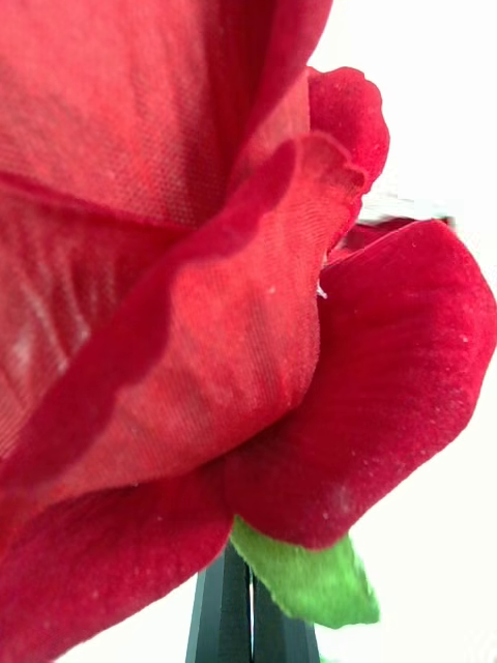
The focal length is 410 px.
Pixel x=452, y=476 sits 0.38 m from the camera.
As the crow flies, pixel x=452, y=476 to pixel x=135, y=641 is 0.31 m.
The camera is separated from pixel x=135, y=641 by 0.33 m.
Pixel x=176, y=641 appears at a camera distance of 0.33 m.
